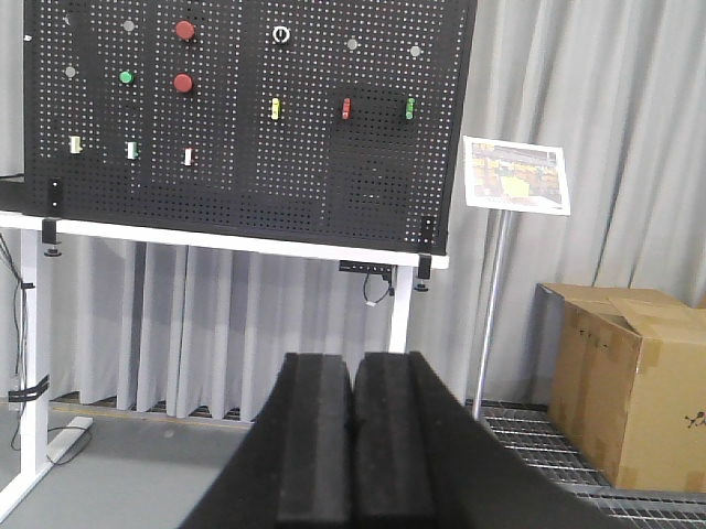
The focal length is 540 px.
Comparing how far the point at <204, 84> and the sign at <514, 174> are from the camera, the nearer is the point at <204, 84>.
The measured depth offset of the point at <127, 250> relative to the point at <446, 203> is 0.7 meters.
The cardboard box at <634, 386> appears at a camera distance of 1.4 meters.
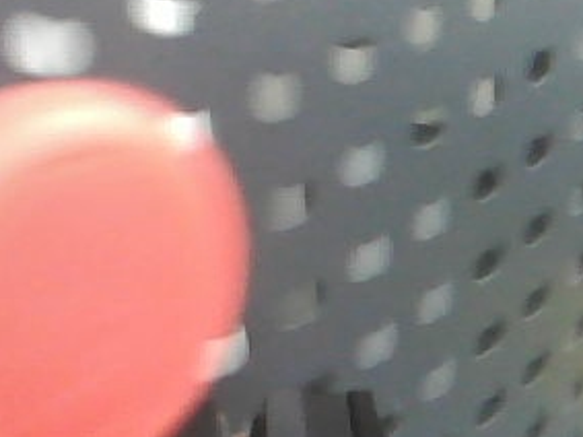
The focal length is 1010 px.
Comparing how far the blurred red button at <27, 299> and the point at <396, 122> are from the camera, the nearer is the blurred red button at <27, 299>.
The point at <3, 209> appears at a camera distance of 0.1 meters.
